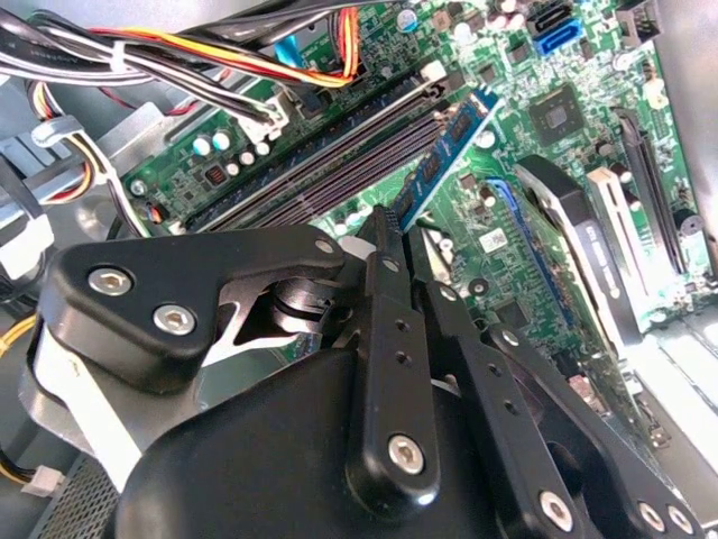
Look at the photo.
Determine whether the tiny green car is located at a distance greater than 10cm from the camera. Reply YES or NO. This photo doesn't show any tiny green car.
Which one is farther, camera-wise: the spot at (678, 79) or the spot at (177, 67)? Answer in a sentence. The spot at (678, 79) is the more distant one.
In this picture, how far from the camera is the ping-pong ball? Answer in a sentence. I can't spot any ping-pong ball.
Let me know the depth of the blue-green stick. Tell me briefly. About 15.0cm from the camera.
